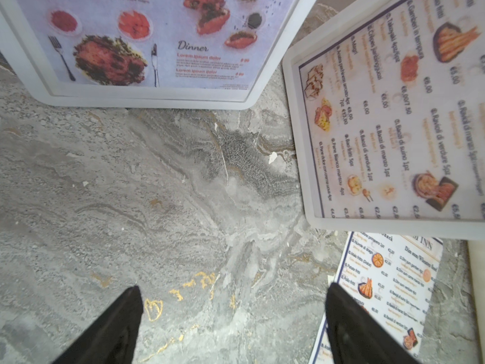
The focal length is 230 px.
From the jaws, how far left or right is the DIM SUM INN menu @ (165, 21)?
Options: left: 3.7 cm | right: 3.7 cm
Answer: left: 3.7 cm
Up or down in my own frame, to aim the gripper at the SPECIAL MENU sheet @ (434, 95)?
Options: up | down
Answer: up
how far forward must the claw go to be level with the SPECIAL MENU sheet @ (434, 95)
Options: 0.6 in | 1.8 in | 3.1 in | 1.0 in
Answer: 3.1 in
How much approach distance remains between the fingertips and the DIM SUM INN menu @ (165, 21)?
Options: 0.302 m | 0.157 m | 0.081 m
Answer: 0.081 m
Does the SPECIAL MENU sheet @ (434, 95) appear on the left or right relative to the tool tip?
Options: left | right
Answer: right
